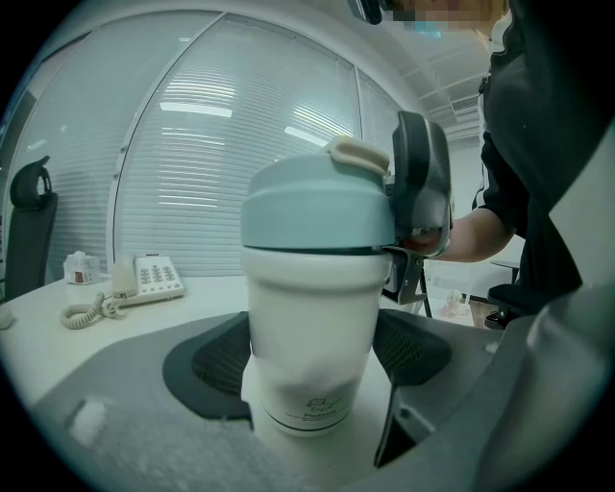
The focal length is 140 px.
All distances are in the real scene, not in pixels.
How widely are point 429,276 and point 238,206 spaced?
5.748ft

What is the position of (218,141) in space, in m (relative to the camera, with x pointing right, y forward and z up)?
(-0.340, 0.419, 0.383)

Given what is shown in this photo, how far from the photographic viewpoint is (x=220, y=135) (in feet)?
1.37

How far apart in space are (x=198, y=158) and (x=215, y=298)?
18.80 inches

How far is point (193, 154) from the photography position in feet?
1.25

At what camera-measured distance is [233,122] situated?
1.415 feet

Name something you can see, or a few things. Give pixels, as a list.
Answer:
- desk phone (145, 282)

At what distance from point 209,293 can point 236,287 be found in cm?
8.3

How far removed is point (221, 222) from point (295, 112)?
0.61 meters

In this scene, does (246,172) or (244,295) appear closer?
(244,295)

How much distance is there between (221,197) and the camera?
1.489 ft

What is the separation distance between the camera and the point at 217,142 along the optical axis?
16.46 inches

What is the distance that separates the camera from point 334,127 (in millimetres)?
670

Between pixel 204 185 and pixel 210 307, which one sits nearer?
pixel 210 307

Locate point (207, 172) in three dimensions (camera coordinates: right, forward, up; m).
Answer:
(-0.363, 0.418, 0.254)

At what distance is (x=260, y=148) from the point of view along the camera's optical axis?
0.50 metres

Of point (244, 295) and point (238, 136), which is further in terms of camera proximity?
point (238, 136)

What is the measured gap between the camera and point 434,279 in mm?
1199
